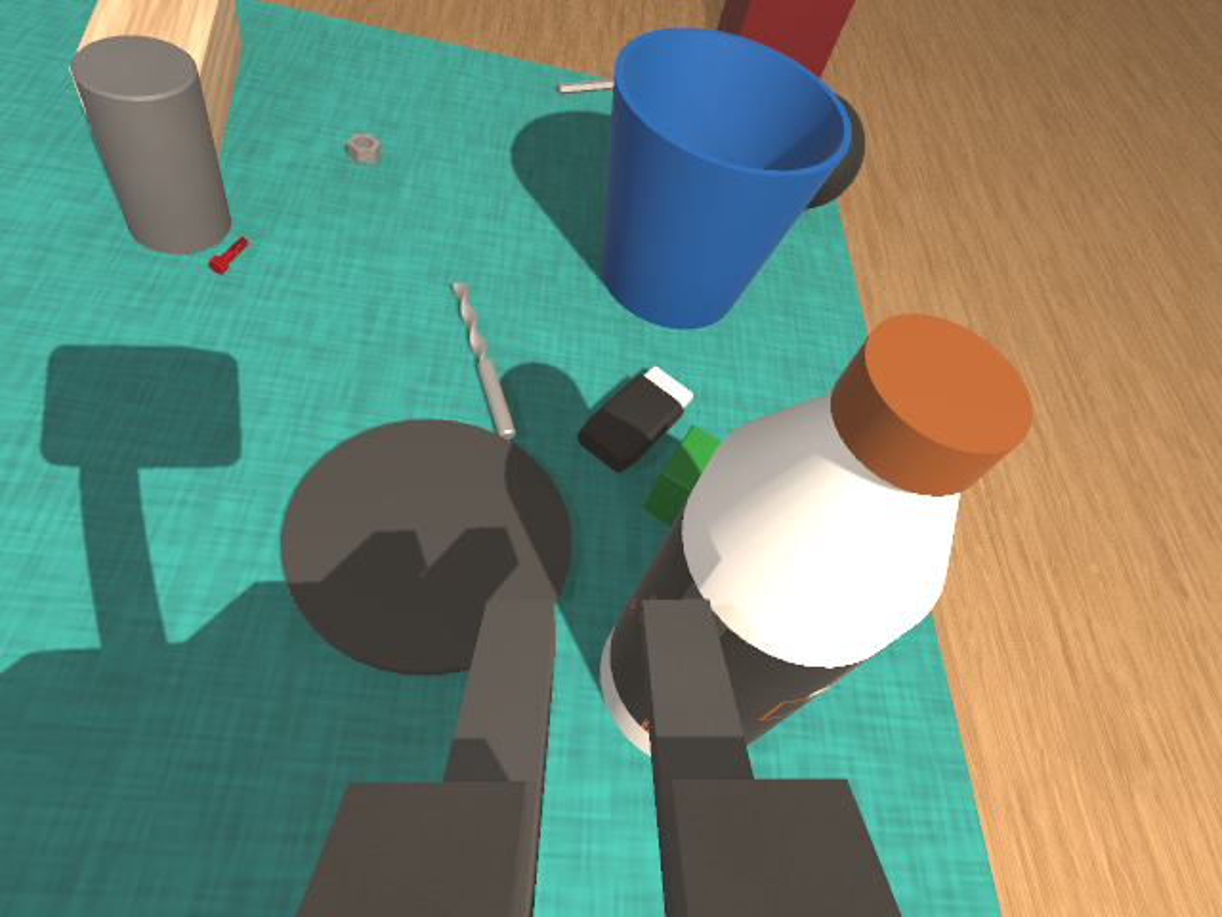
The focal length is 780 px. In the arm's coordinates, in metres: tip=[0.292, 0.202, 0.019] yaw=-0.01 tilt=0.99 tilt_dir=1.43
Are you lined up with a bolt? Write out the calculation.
Bolt: at (224, 260)
Where the gripper would land if lowered vertically: (535, 743)
Error right in the picture ≈ -0.131 m
Error up in the picture ≈ 0.175 m
Picture right, in the arm's axes = (cos(yaw), sin(yaw)) = (cos(-0.01), sin(-0.01)) = (1.000, -0.010)
Picture up, in the arm's axes = (-sin(yaw), cos(yaw)) = (0.010, 1.000)
Move = error right × picture right + error up × picture up = -0.131 × (1.000, -0.010) + 0.175 × (0.010, 1.000) = (-0.129, 0.176) m
Goal = tip + move = (0.292, 0.202) + (-0.129, 0.176) = (0.163, 0.378) m
Length of the move = √((-0.129)² + 0.176²) = 0.218 m
Lined up (within 0.02 m)? 0.218 ≥ 0.02, so no
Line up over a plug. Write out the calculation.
Plug: at (634, 419)
Where the gripper would land if lowered vertically: (535, 743)
Error right in the picture ≈ 0.032 m
Error up in the picture ≈ 0.118 m
Picture right, in the arm's axes = (cos(yaw), sin(yaw)) = (cos(-0.01), sin(-0.01)) = (1.000, -0.010)
Picture up, in the arm's axes = (-sin(yaw), cos(yaw)) = (0.010, 1.000)
Move = error right × picture right + error up × picture up = 0.032 × (1.000, -0.010) + 0.118 × (0.010, 1.000) = (0.033, 0.118) m
Goal = tip + move = (0.292, 0.202) + (0.033, 0.118) = (0.325, 0.320) m
Length of the move = √(0.033² + 0.118²) = 0.123 m
Lined up already (within 0.02 m)? 0.123 ≥ 0.02, so no
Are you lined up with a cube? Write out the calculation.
Cube: at (680, 474)
Where the gripper would land if lowered vertically: (535, 743)
Error right in the picture ≈ 0.043 m
Error up in the picture ≈ 0.084 m
Picture right, in the arm's axes = (cos(yaw), sin(yaw)) = (cos(-0.01), sin(-0.01)) = (1.000, -0.010)
Picture up, in the arm's axes = (-sin(yaw), cos(yaw)) = (0.010, 1.000)
Move = error right × picture right + error up × picture up = 0.043 × (1.000, -0.010) + 0.084 × (0.010, 1.000) = (0.044, 0.084) m
Goal = tip + move = (0.292, 0.202) + (0.044, 0.084) = (0.336, 0.286) m
Length of the move = √(0.044² + 0.084²) = 0.095 m
Lined up (within 0.02 m)? 0.095 ≥ 0.02, so no
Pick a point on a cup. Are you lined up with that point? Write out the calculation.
Cup: at (699, 203)
Where the gripper would land if lowered vertically: (535, 743)
Error right in the picture ≈ 0.041 m
Error up in the picture ≈ 0.170 m
Picture right, in the arm's axes = (cos(yaw), sin(yaw)) = (cos(-0.01), sin(-0.01)) = (1.000, -0.010)
Picture up, in the arm's axes = (-sin(yaw), cos(yaw)) = (0.010, 1.000)
Move = error right × picture right + error up × picture up = 0.041 × (1.000, -0.010) + 0.170 × (0.010, 1.000) = (0.043, 0.170) m
Goal = tip + move = (0.292, 0.202) + (0.043, 0.170) = (0.335, 0.372) m
Length of the move = √(0.043² + 0.170²) = 0.175 m
Lined up (within 0.02 m)? 0.175 ≥ 0.02, so no
